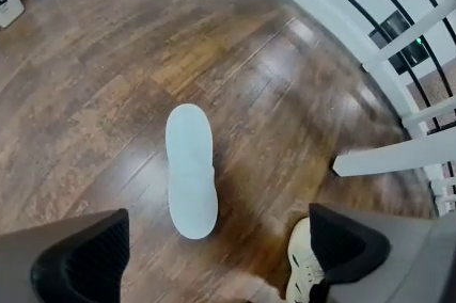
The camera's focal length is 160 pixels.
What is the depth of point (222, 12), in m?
0.595
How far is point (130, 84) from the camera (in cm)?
42.0
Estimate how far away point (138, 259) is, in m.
0.302
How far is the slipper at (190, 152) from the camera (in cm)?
39.3
